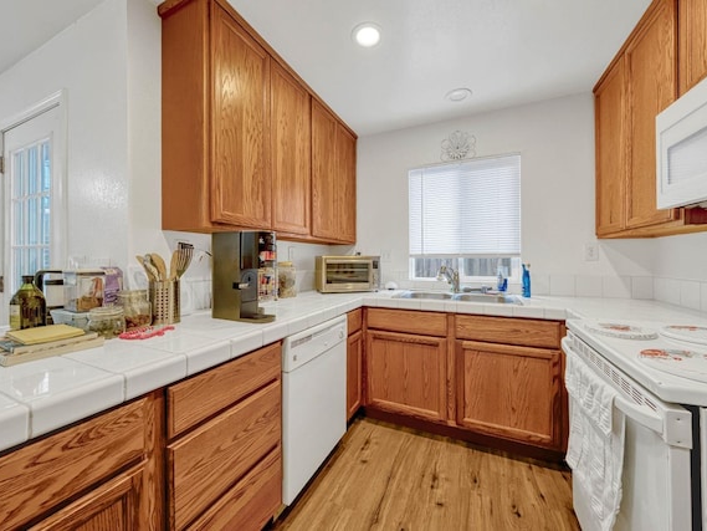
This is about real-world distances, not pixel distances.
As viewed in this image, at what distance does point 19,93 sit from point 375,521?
3.07 m

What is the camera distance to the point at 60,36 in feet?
5.18

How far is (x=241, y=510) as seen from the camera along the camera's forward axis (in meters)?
1.05

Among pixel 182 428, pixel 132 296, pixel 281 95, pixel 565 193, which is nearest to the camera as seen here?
pixel 182 428

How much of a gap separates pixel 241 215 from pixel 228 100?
1.78ft

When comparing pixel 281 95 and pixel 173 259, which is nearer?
pixel 173 259

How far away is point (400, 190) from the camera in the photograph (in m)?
2.67

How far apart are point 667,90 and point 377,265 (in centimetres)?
179

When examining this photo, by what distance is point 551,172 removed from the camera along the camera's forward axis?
2.20 meters

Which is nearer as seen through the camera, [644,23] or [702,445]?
[702,445]

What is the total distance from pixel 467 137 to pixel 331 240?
1.38 meters

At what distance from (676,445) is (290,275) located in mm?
1916

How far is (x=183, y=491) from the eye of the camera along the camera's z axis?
2.78 feet

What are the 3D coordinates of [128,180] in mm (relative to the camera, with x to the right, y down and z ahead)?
(-970, -364, 1284)

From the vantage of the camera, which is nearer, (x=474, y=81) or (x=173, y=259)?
(x=173, y=259)

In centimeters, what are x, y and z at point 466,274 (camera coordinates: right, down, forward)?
(94, 7, 248)

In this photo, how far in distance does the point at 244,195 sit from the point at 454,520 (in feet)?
5.88

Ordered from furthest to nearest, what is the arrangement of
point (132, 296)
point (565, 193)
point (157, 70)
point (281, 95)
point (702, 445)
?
point (565, 193) > point (281, 95) > point (157, 70) > point (132, 296) > point (702, 445)

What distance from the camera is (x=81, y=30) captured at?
1468 mm

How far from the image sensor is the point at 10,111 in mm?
1846

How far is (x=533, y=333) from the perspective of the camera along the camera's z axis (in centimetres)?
168

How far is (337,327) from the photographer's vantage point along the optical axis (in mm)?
1681

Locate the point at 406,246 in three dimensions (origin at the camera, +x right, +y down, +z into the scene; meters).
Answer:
(0.47, -0.16, 2.65)
